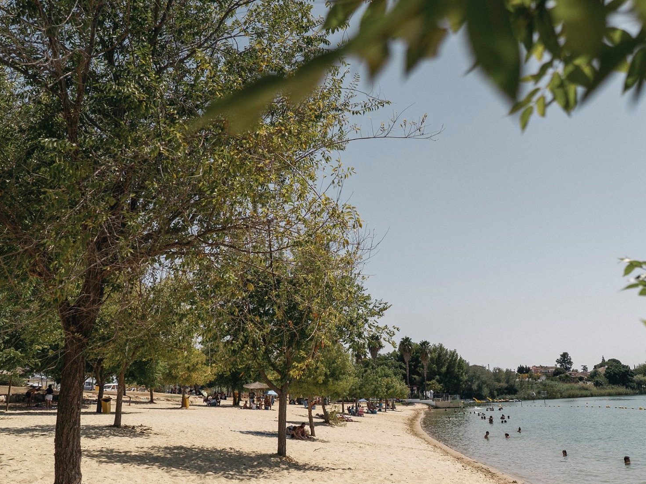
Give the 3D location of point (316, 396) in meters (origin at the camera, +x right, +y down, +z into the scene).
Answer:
(-0.29, 9.25, 32.75)

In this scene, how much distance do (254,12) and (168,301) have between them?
457 centimetres

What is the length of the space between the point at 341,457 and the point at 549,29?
2458cm

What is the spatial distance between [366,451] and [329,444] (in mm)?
2161

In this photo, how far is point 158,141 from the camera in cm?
626

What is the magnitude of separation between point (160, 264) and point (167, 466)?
1283 cm

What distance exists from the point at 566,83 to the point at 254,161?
5428 mm

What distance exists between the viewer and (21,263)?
735 cm

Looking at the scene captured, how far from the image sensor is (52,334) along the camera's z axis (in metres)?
14.8

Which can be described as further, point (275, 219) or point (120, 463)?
point (120, 463)

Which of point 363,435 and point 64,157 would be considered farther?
point 363,435

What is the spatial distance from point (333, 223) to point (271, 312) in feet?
45.1

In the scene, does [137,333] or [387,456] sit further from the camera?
[387,456]

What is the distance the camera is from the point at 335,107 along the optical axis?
27.9ft

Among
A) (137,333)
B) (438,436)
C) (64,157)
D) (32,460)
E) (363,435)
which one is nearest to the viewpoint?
(64,157)

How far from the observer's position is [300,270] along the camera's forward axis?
26.2ft

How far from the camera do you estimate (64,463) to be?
8255mm

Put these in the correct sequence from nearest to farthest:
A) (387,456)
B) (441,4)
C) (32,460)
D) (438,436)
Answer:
(441,4), (32,460), (387,456), (438,436)

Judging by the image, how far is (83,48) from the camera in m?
7.07

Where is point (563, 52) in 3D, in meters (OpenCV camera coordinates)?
(0.43, -0.34, 0.90)

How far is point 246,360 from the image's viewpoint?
69.7 feet

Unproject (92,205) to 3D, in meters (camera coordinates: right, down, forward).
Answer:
(-2.56, -0.41, 6.25)

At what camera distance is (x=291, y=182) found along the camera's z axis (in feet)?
23.8
